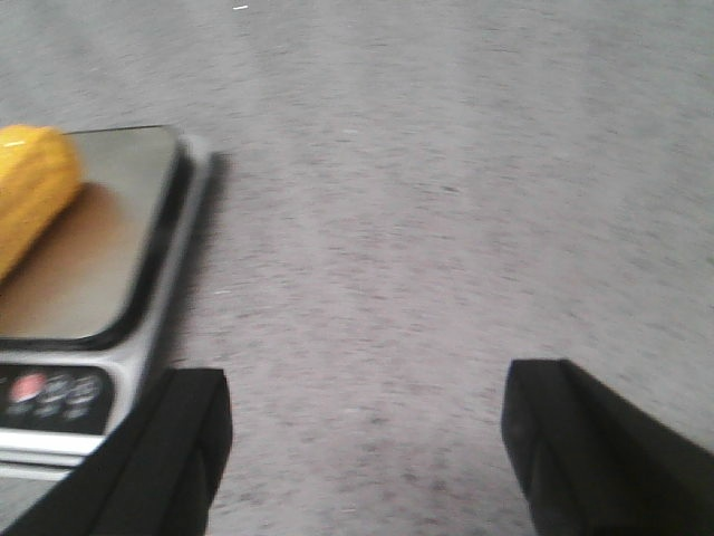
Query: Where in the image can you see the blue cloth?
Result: No blue cloth in this image.
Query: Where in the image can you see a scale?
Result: (102, 324)
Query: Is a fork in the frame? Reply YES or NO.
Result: NO.
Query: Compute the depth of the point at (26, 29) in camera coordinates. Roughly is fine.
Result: 50 cm.
